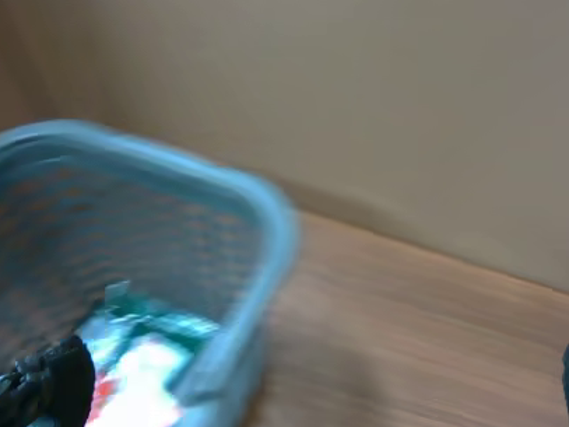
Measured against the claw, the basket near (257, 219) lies left.
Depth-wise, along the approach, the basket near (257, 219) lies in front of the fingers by 26.4 centimetres.
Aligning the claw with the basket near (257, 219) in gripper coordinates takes 5.9 centimetres left and 11.0 centimetres down.
